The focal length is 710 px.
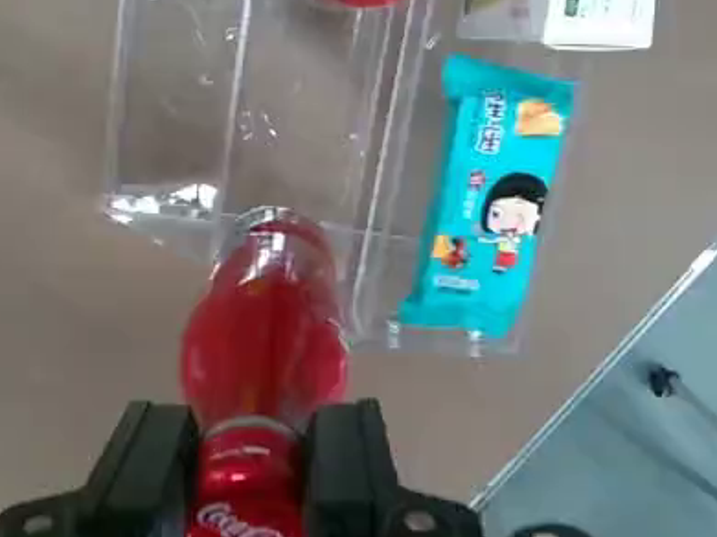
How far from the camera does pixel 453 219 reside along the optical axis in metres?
0.308

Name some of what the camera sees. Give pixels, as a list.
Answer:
- clear rack [239, 78]
- red drink bottle [256, 379]

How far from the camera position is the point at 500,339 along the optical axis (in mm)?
341

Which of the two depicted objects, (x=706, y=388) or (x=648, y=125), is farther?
(x=706, y=388)

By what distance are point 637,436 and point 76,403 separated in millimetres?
1321

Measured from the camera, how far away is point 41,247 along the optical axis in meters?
0.467

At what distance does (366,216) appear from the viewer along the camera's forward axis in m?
0.497

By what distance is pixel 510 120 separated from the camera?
298 millimetres

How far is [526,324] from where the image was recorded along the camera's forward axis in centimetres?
54.7

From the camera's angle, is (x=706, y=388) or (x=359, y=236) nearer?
(x=359, y=236)

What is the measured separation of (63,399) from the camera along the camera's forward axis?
1.663 feet

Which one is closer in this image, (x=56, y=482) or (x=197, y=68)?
(x=197, y=68)

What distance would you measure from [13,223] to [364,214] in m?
0.239

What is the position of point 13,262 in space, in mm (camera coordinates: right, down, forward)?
(-235, -4, 468)

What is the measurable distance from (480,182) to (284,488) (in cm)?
20.2

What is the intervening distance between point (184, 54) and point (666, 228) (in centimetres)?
36.7

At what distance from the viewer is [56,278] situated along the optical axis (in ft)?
1.563

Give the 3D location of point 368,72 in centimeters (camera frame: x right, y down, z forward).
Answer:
(0.6, -13.0, 46.5)
